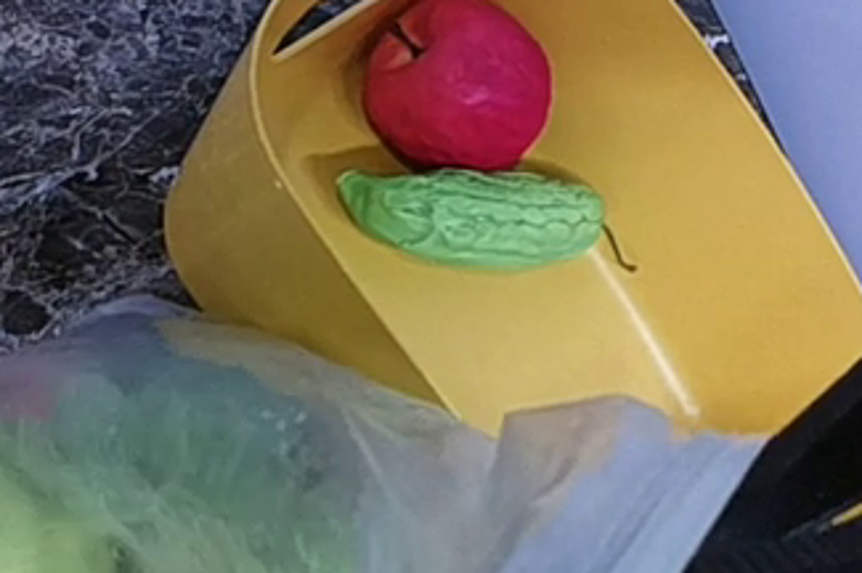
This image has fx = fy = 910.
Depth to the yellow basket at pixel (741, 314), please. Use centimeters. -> The depth is 41.3cm.
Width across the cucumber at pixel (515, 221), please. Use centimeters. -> 3.9cm wide.
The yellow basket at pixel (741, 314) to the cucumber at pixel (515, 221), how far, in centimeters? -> Looks like 12.8cm.
